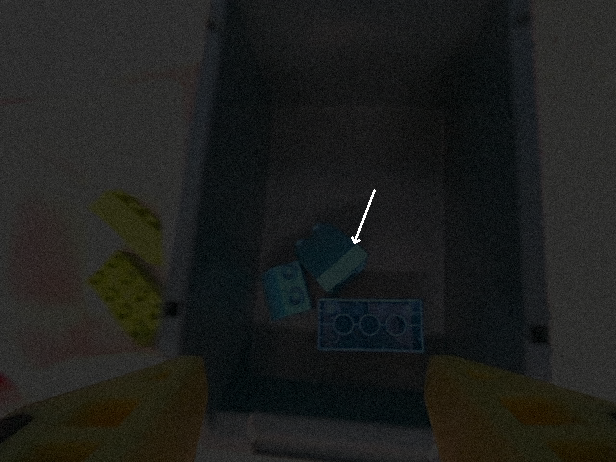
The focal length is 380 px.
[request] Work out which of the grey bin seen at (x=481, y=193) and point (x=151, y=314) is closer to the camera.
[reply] The grey bin seen at (x=481, y=193).
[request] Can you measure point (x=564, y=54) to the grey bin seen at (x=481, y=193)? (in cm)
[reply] 18.0 cm.
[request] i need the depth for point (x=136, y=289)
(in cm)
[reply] 25.6 cm.
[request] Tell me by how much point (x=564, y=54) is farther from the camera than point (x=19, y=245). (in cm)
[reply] 5.9 cm.
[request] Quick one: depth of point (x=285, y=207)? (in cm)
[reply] 28.0 cm.
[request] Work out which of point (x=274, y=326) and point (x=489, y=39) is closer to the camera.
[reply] Point (x=489, y=39).
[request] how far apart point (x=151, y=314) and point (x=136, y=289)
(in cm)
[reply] 2.1 cm.
